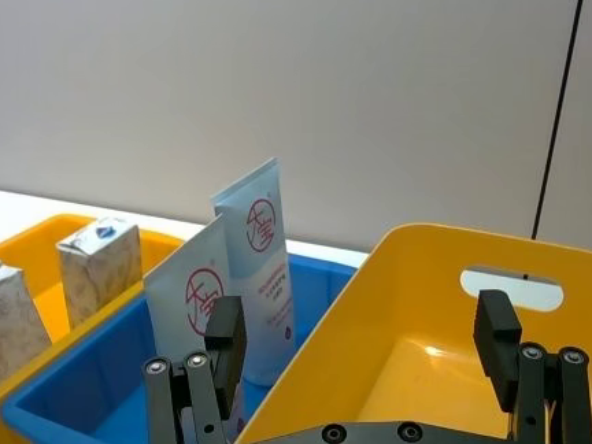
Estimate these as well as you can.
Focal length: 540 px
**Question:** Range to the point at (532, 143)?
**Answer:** 47.3cm

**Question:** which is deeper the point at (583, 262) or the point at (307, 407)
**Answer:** The point at (583, 262)

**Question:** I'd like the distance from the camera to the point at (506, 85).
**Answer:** 45.8cm

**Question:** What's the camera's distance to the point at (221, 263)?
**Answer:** 34.9cm

